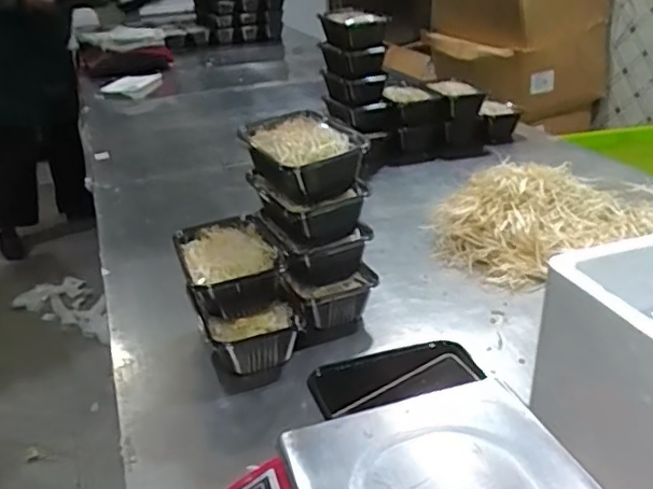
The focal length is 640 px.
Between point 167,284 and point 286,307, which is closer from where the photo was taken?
point 286,307

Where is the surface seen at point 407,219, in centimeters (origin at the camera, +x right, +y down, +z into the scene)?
(15.9, -4.9, 123.9)

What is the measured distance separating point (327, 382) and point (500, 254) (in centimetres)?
43.4

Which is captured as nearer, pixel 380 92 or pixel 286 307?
pixel 286 307

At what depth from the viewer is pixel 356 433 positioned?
21.64 inches

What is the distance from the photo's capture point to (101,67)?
264.4cm

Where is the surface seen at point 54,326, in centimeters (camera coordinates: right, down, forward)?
(-104.0, 31.5, 242.8)

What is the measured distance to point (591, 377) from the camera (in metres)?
0.607

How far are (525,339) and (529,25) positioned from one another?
5.613ft

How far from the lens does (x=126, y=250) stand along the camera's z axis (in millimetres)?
1165

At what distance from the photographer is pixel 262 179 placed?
0.892 meters

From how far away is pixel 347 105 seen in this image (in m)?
1.357

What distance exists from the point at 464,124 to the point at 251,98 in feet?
2.911

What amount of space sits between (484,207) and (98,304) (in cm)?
172.1

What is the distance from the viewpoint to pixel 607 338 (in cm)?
54.5

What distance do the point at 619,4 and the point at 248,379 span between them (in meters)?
2.242

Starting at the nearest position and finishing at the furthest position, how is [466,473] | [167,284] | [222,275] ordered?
[466,473] < [222,275] < [167,284]

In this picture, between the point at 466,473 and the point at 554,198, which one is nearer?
the point at 466,473

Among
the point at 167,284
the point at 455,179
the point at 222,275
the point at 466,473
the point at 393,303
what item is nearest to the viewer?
the point at 466,473

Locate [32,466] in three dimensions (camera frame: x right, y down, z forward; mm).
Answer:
(-816, 618, 1765)

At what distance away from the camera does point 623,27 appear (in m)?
2.401

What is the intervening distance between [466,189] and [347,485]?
0.714 meters

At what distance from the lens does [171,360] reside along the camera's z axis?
857 mm
